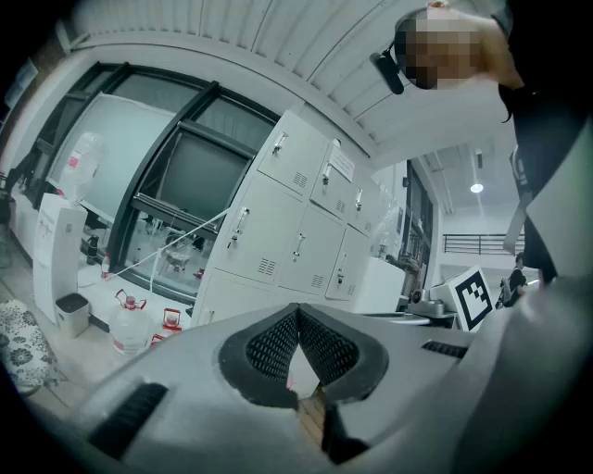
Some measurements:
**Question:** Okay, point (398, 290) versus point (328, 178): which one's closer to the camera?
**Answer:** Point (328, 178)

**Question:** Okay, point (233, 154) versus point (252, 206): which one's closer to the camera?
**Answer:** Point (252, 206)

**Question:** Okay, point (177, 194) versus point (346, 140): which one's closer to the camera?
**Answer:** Point (177, 194)

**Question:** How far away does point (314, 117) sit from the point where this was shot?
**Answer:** 132.3 cm

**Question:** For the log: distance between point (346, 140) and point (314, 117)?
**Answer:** 51.5 cm

